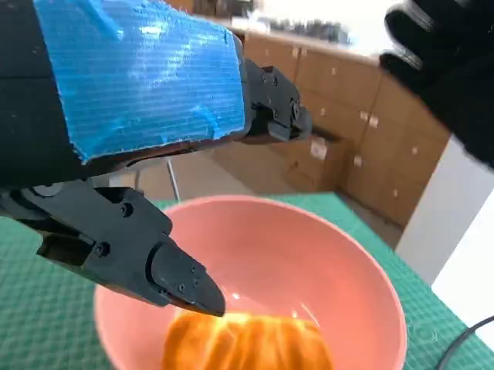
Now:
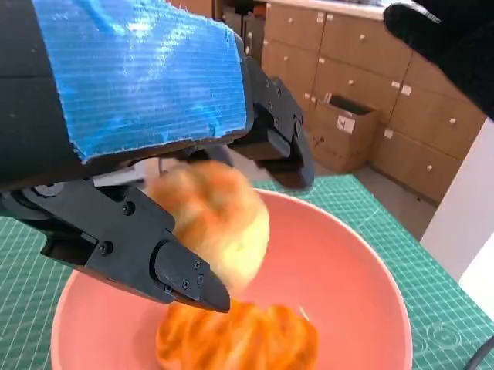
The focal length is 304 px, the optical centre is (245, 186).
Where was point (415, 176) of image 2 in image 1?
[383, 201]
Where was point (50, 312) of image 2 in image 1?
[56, 315]
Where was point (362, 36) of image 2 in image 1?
[333, 70]
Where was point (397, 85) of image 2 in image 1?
[365, 116]
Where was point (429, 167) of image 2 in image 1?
[395, 192]
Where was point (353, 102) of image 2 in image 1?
[325, 130]
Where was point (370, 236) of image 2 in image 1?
hidden
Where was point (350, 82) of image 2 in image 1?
[323, 111]
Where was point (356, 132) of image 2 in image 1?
[329, 159]
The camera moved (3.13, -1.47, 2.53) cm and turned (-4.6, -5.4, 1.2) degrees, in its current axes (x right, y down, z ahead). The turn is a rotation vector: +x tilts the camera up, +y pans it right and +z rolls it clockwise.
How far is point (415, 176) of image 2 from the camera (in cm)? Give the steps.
In image 1: (383, 201)
Lens distortion: small
Corrected for the turn = (383, 201) rotated by (4.6, 5.4, -1.2) degrees = (419, 173)
Disparity in x = 419 - 415 = 4 px, too small to triangulate
Estimated depth: about 160.5 cm
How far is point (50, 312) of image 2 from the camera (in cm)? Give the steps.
In image 1: (56, 315)
Lens distortion: small
Corrected for the turn = (56, 315) rotated by (4.6, 5.4, -1.2) degrees = (101, 285)
Disparity in x = 101 - 50 = 51 px
Pixels from centre = 101 - 245 = -144 px
Depth = (focal length * move right - pixels from centre * move ahead) / disparity = (304 * 3.13 - (-144) * 2.53) / 51 = (951.52 - (-364.32)) / 51 = 1315.84 / 51 = 25.8 cm
